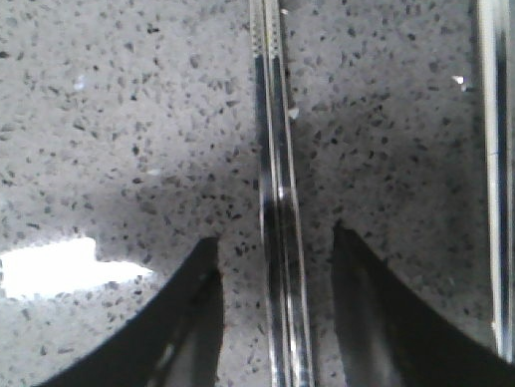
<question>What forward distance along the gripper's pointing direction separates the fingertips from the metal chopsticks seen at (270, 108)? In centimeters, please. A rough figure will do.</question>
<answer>3</answer>
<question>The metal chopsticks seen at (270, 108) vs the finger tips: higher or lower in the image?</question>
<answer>higher</answer>
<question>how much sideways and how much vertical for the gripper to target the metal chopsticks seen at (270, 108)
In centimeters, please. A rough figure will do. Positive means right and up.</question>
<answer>[0, 3]</answer>
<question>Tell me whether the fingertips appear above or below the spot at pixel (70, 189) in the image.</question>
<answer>below</answer>
